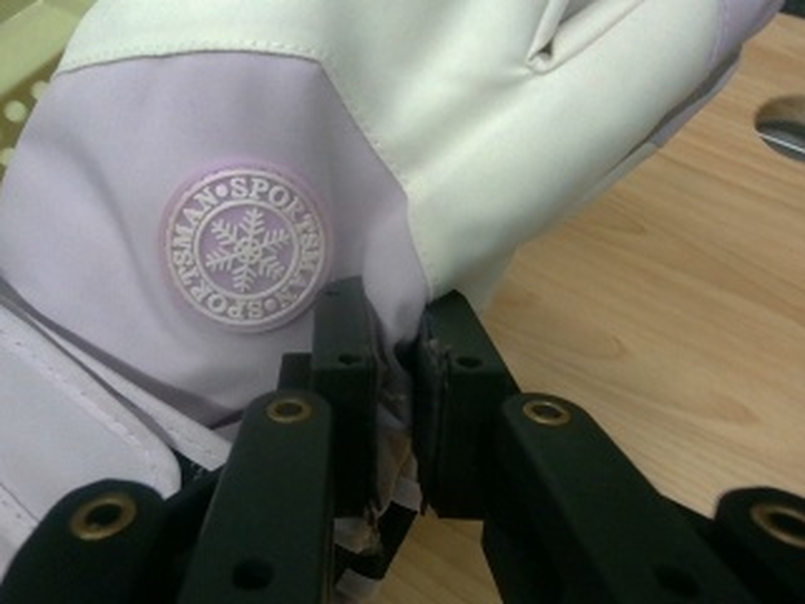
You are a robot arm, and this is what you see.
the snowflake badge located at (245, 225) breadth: 0.028 metres.
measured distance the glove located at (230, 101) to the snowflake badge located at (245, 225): 0.020 metres.
